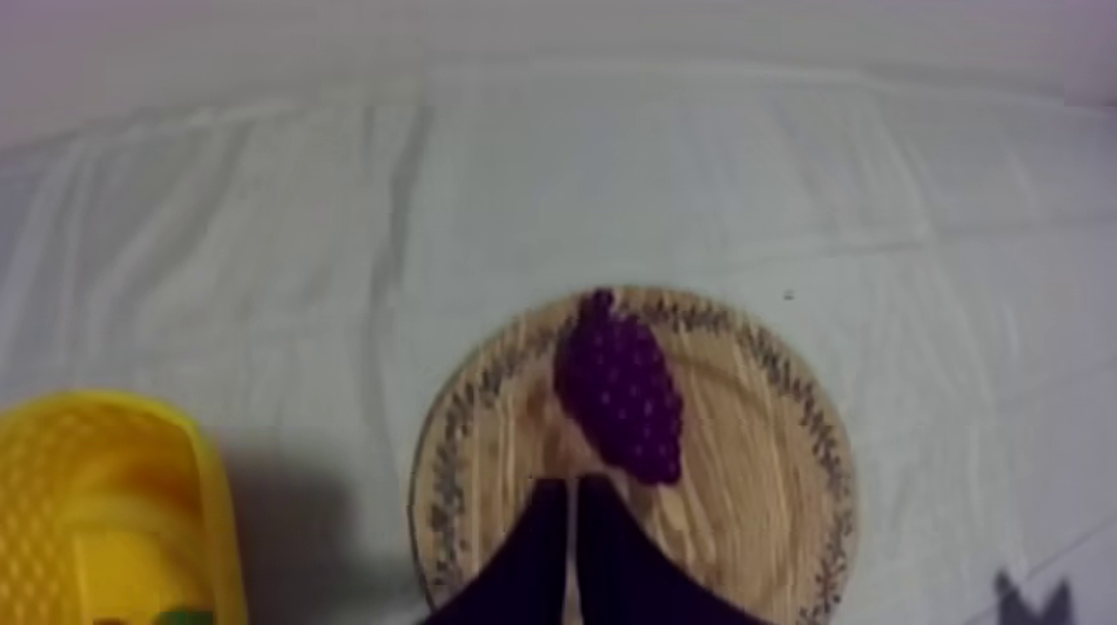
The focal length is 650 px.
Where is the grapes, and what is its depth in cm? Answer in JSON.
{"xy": [620, 391], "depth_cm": 45.5}
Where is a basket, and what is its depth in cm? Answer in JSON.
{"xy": [93, 509], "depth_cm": 37.2}
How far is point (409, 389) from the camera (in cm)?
46.9
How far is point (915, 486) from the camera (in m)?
0.465
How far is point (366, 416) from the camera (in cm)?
45.5
